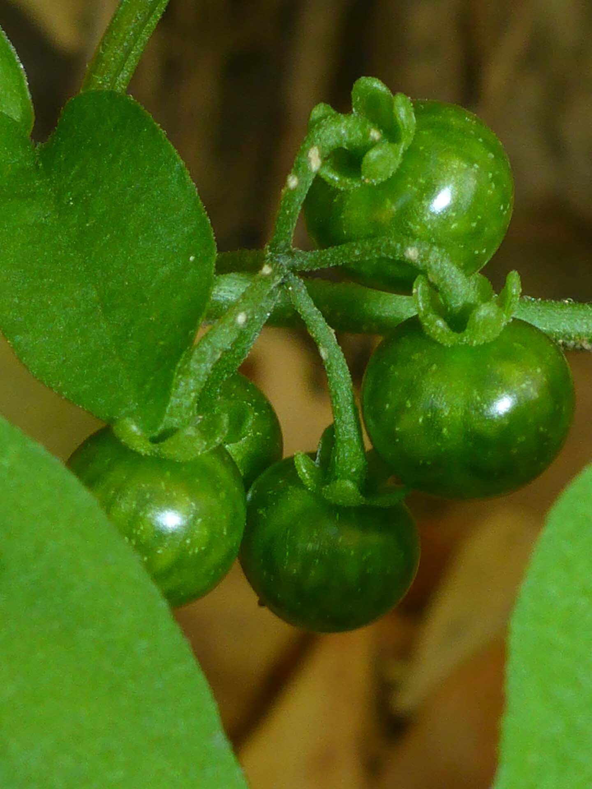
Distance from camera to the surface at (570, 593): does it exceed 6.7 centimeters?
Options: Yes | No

No

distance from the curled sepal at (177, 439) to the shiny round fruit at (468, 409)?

0.9 centimeters

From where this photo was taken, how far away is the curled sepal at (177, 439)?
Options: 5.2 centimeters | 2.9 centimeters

5.2 centimeters

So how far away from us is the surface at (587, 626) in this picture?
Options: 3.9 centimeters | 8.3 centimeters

3.9 centimeters

